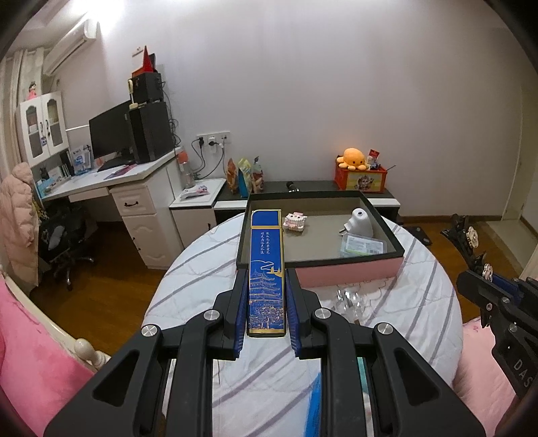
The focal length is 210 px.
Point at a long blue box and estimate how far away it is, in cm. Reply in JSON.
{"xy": [266, 266], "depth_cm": 11.4}
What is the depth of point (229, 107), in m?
1.224
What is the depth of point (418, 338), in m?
0.203
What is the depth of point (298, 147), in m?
1.353
